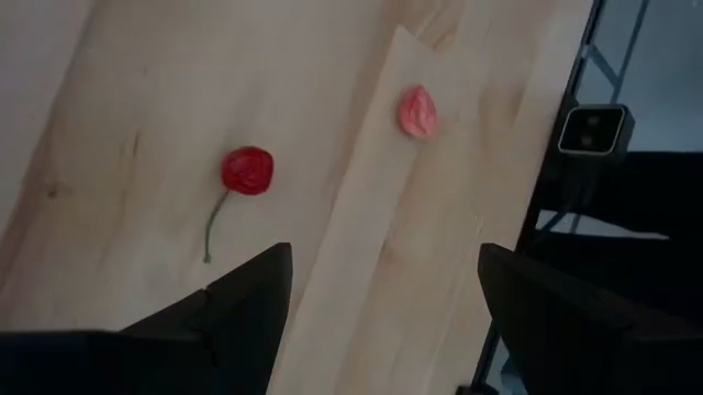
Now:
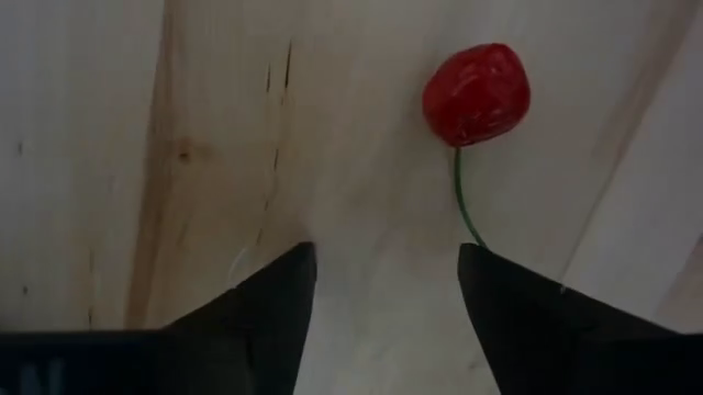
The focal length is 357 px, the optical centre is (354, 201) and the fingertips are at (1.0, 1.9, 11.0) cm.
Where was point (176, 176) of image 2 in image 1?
[43, 206]
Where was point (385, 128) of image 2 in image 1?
[196, 181]
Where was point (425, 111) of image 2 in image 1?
[220, 173]
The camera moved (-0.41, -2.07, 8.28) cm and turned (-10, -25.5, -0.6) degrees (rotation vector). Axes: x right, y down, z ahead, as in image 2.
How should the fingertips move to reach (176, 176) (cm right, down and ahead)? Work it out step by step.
Same point in image 1: (43, 206)
Lens distortion: small
Without the rotation = (43, 206) rotated by (10, 25.5, 0.6) degrees = (253, 146)
Parallax in x = 253 - 176 = 77 px
Pixels from centre = 253 - 354 = -101 px
Depth = (focal length * move right - pixels from centre * move ahead) / parallax = (357 * (-0.41) - (-101) * 8.28) / 77 = (-146.37 - (-836.28)) / 77 = 689.91 / 77 = 9.0 cm
Right of the camera = (x - centre x) * depth / focal length = (176 - 354) * 9.0 / 357 = -4.5 cm
Down from the camera = (y - centre y) * depth / focal length = (176 - 201) * 9.0 / 357 = -0.6 cm
Offset = (right, down, depth) - fingertips = (-4.5, -0.6, 9.0) - (1.0, 1.9, 11.0) = (-5.5, -2.5, -2.0) cm
Is that point where the fingertips would close? no
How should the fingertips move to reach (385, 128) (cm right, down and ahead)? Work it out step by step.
Same point in image 1: (196, 181)
Lens distortion: small
Without the rotation = (196, 181) rotated by (10, 25.5, 0.6) degrees = (363, 120)
Parallax in x = 363 - 385 = -22 px
Pixels from centre = 363 - 354 = 9 px
Depth = (focal length * move right - pixels from centre * move ahead) / parallax = (357 * (-0.41) - 9 * 8.28) / (-22) = (-146.37 - 74.52) / (-22) = -220.89 / (-22) = 10.0 cm
Right of the camera = (x - centre x) * depth / focal length = (385 - 354) * 10.0 / 357 = 0.9 cm
Down from the camera = (y - centre y) * depth / focal length = (128 - 201) * 10.0 / 357 = -2.0 cm
Offset = (right, down, depth) - fingertips = (0.9, -2.0, 10.0) - (1.0, 1.9, 11.0) = (-0.1, -3.9, -1.0) cm
Is that point where the fingertips would close? no
